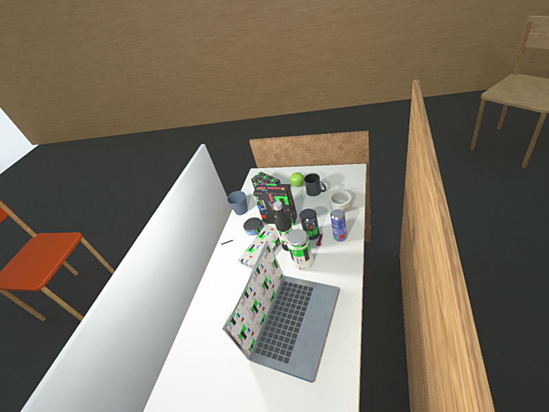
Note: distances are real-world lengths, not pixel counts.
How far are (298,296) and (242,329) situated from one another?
241mm

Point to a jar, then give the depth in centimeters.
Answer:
(300, 248), 108.1 centimeters

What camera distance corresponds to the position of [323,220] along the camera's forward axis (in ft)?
4.363

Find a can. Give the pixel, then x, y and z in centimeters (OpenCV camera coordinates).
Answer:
(338, 224), at (23.7, 7.0, 115.8)

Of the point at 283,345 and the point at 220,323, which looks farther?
the point at 220,323

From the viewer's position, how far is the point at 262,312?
40.20 inches

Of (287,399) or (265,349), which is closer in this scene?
(287,399)

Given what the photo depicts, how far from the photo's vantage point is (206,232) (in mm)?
1715

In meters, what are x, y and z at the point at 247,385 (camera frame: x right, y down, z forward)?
(-0.079, 0.524, 0.917)

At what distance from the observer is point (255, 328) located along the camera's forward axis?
98.7 cm

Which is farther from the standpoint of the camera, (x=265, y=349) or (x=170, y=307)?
(x=170, y=307)

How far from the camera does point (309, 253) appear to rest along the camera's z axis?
3.683 feet

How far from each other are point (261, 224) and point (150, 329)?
0.627 m

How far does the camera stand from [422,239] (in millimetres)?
1003

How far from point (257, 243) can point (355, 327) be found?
496 mm

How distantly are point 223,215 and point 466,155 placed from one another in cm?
199.5

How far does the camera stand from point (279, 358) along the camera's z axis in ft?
3.087

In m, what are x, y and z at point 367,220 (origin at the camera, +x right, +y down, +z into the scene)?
(0.582, 0.092, 1.966)

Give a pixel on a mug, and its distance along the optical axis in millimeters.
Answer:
[315, 187], 1415 millimeters

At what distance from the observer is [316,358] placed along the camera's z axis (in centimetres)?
91.7
